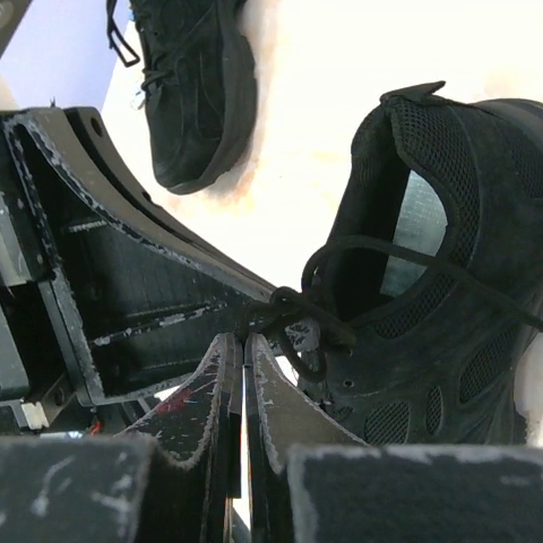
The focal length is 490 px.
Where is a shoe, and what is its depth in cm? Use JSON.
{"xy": [200, 89], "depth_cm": 39.2}
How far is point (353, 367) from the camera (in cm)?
19.6
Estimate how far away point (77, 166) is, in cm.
15.2
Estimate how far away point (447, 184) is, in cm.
17.0
